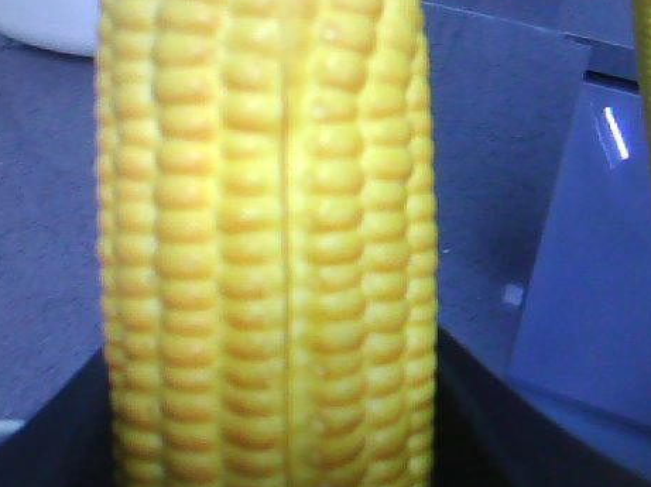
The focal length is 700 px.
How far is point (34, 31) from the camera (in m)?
0.67
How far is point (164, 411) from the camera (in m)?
0.09
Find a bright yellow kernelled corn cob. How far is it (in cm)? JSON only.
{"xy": [264, 161], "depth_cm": 8.1}
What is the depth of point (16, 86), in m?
0.64
